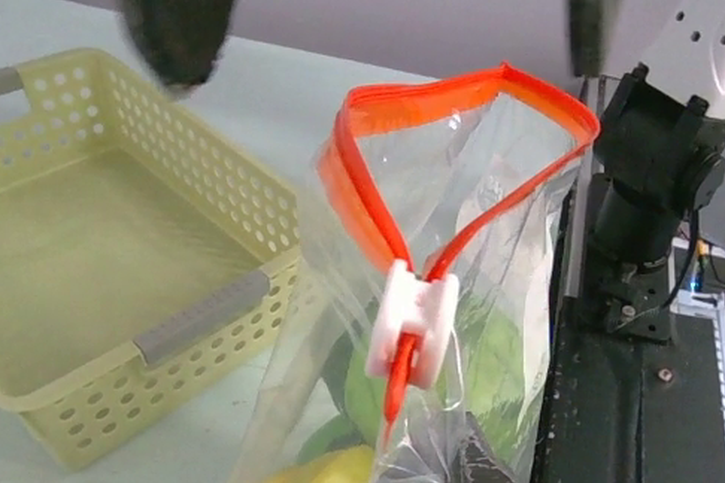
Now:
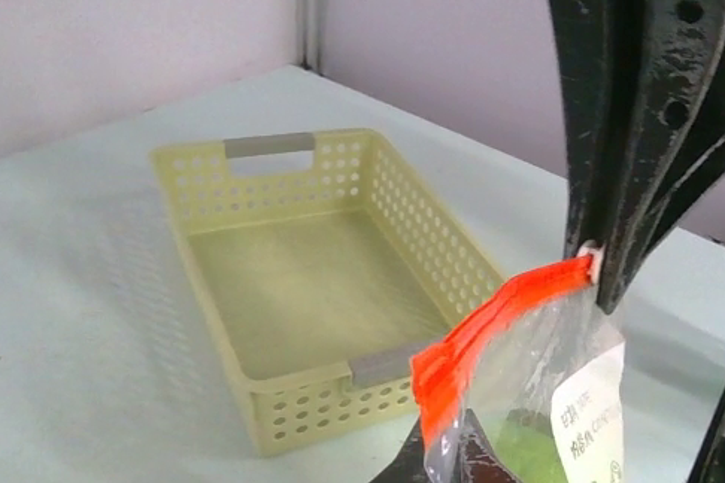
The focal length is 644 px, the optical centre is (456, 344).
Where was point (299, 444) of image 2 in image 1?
[113, 445]
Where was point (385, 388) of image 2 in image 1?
[194, 352]
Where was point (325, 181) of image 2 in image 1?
[56, 123]
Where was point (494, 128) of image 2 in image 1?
[251, 17]
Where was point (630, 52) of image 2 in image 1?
moved
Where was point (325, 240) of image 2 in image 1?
[81, 196]
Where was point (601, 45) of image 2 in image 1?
moved
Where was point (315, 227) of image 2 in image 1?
[63, 183]
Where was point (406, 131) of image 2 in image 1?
hidden
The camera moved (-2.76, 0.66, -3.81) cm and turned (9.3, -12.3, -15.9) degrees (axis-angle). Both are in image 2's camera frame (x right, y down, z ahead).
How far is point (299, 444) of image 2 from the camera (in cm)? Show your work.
Same point in image 1: (113, 445)
Lens distortion: small
Corrected for the turn = (113, 445) rotated by (-9.3, 12.3, 15.9) degrees = (240, 466)
Disparity in x = 240 − 299 = -59 px
Pixels from centre = 240 − 456 = -216 px
Depth = (focal length × move right − pixels from centre × move ahead) ÷ disparity = (644 × (-2.76) − (-216) × (-3.81)) ÷ (-59) = (-1777.44 − 822.96) ÷ (-59) = -2600.4 ÷ (-59) = 44.1 cm
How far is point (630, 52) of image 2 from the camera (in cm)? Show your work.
Same point in image 1: it moved, so can't triangulate
Estimated depth ≈ 20.1 cm
